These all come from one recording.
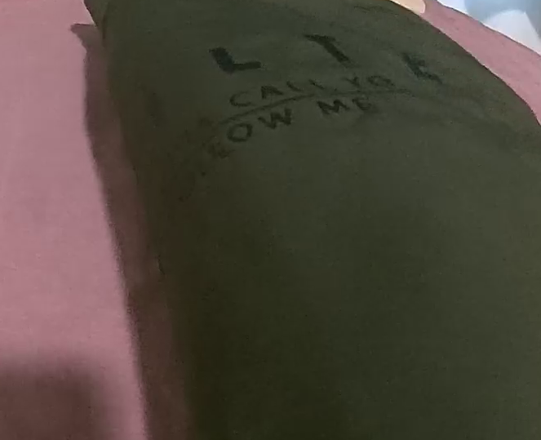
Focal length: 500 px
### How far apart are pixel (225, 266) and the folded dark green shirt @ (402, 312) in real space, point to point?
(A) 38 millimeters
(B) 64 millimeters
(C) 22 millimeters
(A) 38 millimeters

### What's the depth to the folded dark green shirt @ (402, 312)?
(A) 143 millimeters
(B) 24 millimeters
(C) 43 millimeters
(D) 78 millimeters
(D) 78 millimeters

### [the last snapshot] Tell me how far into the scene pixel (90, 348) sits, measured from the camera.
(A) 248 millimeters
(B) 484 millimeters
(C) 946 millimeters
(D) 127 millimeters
(D) 127 millimeters

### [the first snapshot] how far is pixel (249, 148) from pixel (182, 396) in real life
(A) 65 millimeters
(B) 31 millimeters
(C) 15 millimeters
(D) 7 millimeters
(A) 65 millimeters

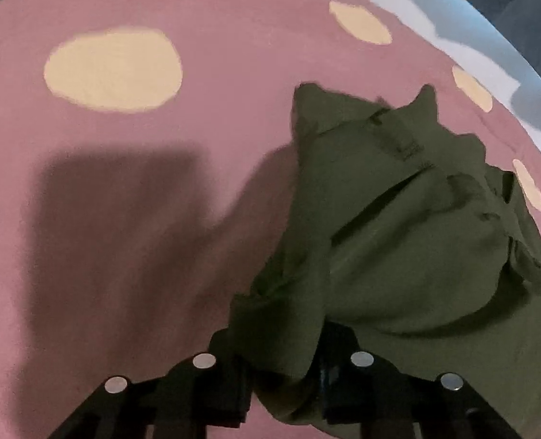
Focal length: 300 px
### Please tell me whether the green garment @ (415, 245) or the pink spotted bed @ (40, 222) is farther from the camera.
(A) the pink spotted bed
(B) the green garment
(B) the green garment

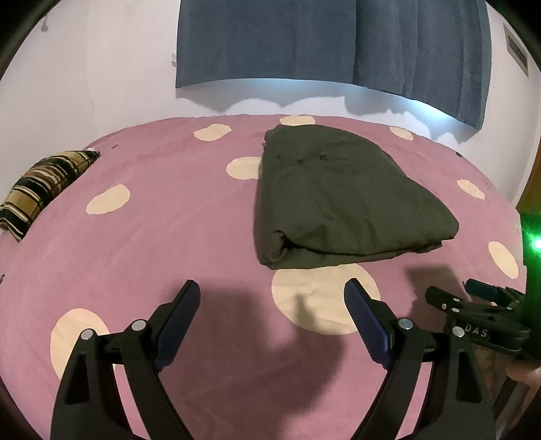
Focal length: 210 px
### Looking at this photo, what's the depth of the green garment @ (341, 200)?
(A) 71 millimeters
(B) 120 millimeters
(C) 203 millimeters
(C) 203 millimeters

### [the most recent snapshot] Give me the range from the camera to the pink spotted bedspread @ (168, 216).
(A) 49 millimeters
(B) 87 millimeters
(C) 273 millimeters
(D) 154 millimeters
(C) 273 millimeters

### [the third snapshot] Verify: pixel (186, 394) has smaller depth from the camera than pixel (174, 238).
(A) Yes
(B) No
(A) Yes

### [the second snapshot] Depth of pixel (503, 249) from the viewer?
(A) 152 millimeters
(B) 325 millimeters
(A) 152 millimeters

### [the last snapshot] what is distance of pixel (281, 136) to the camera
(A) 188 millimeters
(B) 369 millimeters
(B) 369 millimeters

